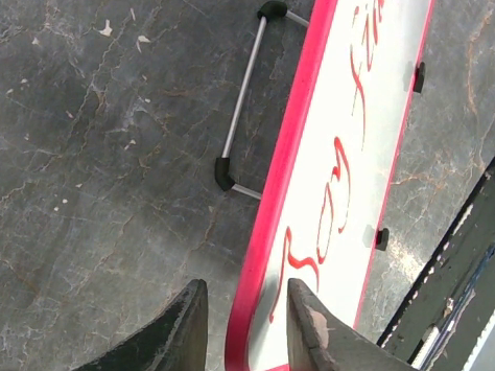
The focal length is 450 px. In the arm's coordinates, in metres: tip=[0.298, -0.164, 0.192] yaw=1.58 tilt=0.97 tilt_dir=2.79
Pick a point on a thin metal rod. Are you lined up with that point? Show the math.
Thin metal rod: at (227, 147)
Spot straight below the gripper: (245, 288)
Offset right in the image ≈ 0.075 m, after correcting for the viewing angle (in raw pixels, the point is left of the landing spot)
Offset up in the image ≈ 0.083 m
Image right, in the arm's axes = (cos(yaw), sin(yaw)) = (cos(1.58), sin(1.58)) = (-0.009, 1.000)
Image up, in the arm's axes = (-sin(yaw), cos(yaw)) = (-1.000, -0.009)
Move = offset right × image right + offset up × image up = 0.075 × (-0.009, 1.000) + 0.083 × (-1.000, -0.009) = (-0.084, 0.074) m
Goal = tip + move = (0.298, -0.164) + (-0.084, 0.074) = (0.214, -0.090) m
Length of the move = √((-0.084)² + 0.074²) = 0.112 m
Lined up (within 0.02 m)? 0.112 ≥ 0.02, so no
